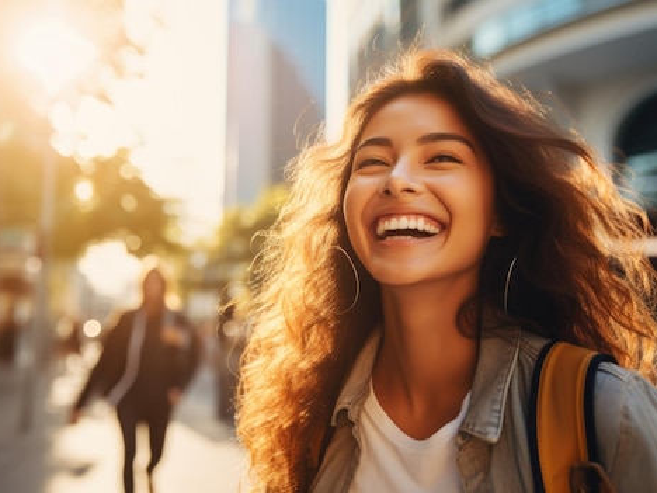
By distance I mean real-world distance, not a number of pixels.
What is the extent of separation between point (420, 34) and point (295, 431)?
1.42 m

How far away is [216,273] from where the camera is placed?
37.9 metres

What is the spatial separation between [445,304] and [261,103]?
72102 millimetres

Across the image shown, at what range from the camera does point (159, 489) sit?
6.79 m

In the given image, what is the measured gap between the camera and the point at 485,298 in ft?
5.77

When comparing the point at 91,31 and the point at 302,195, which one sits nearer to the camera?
the point at 302,195

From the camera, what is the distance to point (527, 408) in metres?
1.44

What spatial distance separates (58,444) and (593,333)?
9675mm

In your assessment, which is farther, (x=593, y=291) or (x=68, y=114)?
(x=68, y=114)

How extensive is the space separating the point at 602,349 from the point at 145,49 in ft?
20.4

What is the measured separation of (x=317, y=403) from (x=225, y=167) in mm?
77593

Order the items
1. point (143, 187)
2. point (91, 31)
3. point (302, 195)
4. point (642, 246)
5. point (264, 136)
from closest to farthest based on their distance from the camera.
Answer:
point (642, 246)
point (302, 195)
point (91, 31)
point (143, 187)
point (264, 136)

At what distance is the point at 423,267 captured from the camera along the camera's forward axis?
63.3 inches

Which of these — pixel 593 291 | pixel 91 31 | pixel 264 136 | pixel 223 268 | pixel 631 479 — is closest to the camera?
pixel 631 479

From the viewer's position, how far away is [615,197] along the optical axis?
6.30 feet

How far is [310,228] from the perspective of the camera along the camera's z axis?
2.25 m

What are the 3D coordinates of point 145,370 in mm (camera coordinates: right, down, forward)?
(-1570, 1059, 5880)

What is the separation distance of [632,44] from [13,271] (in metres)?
35.7

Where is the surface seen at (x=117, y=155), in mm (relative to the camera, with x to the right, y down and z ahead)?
(-3182, -1374, 10322)

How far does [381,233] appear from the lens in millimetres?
1647

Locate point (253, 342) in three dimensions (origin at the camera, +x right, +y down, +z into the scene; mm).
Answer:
(-264, 335, 2423)

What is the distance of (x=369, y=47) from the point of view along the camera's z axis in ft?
14.1

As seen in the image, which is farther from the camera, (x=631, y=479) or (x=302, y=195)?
(x=302, y=195)
